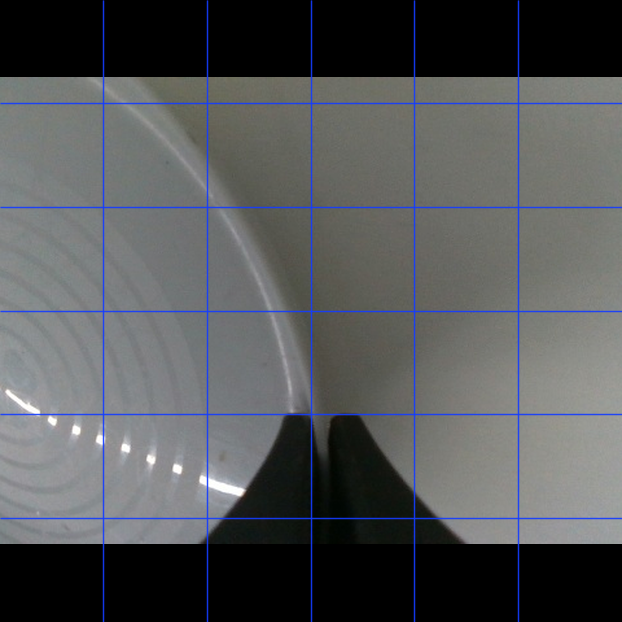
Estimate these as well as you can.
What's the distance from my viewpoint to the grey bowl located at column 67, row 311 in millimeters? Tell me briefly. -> Approximately 148 mm.
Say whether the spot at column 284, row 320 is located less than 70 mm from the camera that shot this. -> No
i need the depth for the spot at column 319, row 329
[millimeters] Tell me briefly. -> Somewhere near 137 mm.
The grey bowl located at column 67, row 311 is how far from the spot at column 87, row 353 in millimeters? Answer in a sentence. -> That's roughly 12 mm.
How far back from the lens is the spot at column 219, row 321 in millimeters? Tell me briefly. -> Roughly 137 mm from the viewpoint.
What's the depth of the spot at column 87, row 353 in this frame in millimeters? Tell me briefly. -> 150 mm.
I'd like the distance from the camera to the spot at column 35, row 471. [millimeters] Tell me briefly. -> Maybe 162 mm.
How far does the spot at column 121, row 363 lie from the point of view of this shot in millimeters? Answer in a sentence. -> It's about 148 mm away.
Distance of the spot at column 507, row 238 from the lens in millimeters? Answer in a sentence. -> The camera is 120 mm from the spot at column 507, row 238.
